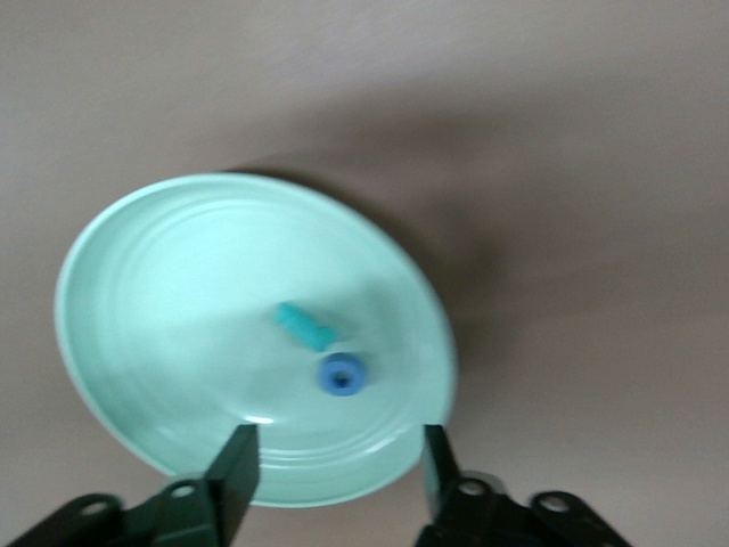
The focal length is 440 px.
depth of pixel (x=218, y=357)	244 mm
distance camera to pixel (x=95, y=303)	222 mm
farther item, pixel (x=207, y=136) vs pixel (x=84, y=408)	pixel (x=84, y=408)
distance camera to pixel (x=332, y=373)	238 mm
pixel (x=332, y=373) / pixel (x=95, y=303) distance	126 mm
